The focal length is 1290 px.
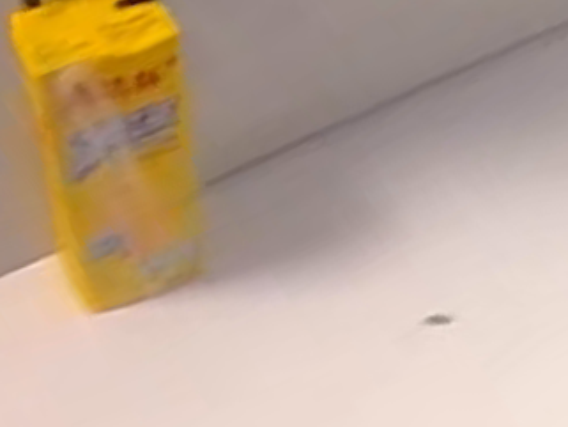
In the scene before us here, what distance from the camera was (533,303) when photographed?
59.6 cm

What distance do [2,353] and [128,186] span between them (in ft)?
0.338

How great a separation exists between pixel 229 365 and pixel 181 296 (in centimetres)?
4.3

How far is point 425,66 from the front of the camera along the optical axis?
2.077 feet

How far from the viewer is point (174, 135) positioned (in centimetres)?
49.0

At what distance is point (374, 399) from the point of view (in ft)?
1.925

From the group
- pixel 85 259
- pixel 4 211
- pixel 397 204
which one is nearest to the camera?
pixel 85 259

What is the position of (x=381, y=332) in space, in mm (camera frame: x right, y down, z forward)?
(43, 52, 570)

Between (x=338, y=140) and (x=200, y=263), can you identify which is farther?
(x=338, y=140)

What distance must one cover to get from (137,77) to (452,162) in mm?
205

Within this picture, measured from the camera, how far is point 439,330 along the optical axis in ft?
1.886

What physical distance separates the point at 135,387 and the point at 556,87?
253mm

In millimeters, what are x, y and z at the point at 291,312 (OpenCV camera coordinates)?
(3, 43, 561)

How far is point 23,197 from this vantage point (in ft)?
3.594

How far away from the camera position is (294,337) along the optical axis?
56.7cm

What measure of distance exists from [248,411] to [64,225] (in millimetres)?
133

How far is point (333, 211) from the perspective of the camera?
0.567 meters

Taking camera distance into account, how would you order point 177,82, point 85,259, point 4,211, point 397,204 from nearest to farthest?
point 177,82 → point 85,259 → point 397,204 → point 4,211

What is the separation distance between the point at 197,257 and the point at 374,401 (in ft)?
0.373

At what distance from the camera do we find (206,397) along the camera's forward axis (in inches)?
22.60

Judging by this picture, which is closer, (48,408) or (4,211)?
(48,408)

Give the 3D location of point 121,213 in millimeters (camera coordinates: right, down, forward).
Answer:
(-64, 0, 506)

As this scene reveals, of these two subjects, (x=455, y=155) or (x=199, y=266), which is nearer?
(x=199, y=266)
